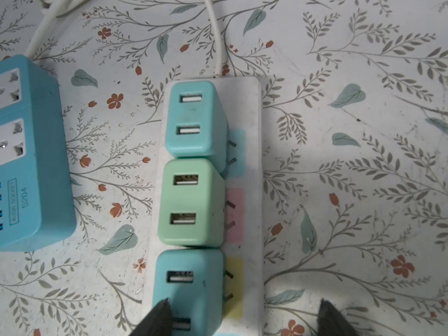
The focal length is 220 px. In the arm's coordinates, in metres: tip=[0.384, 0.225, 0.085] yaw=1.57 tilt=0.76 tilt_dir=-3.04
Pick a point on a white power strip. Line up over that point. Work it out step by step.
White power strip: pixel (252, 233)
Where the gripper would land: (249, 295)
Error right in the image ~ 0.002 m
Error up in the image ~ 0.034 m
Image right, in the arm's axes = (cos(yaw), sin(yaw)) = (cos(1.57), sin(1.57)) = (0.001, 1.000)
Image up, in the arm's axes = (-sin(yaw), cos(yaw)) = (-1.000, 0.001)
Move = error right * image right + error up * image up = 0.002 * (0.001, 1.000) + 0.034 * (-1.000, 0.001) = (-0.034, 0.002) m
Target = tip + move = (0.384, 0.225) + (-0.034, 0.002) = (0.350, 0.227) m
Length of the move = sqrt((-0.034)**2 + 0.002**2) = 0.034 m
Already lined up (within 0.02 m)? 0.034 >= 0.02, so no
